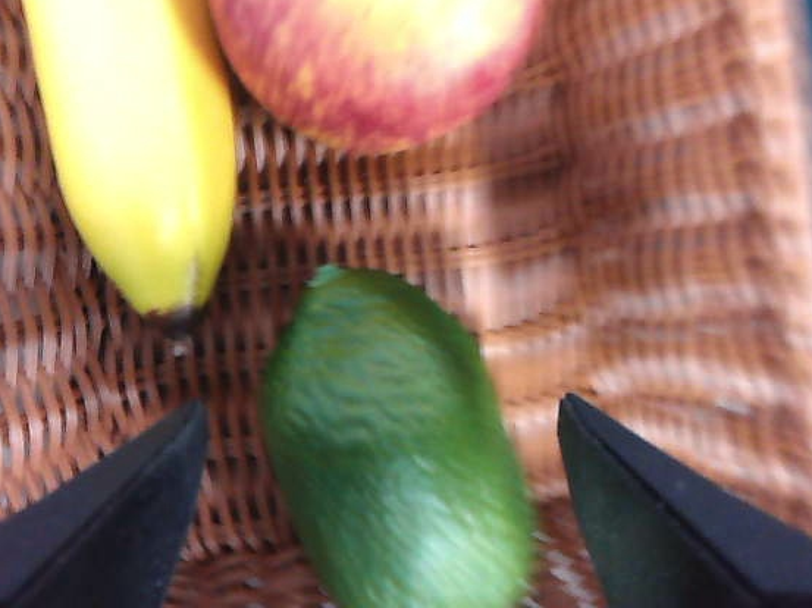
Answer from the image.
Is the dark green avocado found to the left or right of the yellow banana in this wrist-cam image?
right
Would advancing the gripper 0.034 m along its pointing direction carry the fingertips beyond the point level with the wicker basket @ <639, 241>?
no
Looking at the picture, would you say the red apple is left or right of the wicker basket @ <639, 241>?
left
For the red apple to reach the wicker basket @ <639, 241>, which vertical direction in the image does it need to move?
down
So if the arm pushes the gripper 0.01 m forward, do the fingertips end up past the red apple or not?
no
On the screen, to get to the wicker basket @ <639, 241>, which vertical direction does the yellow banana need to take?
down
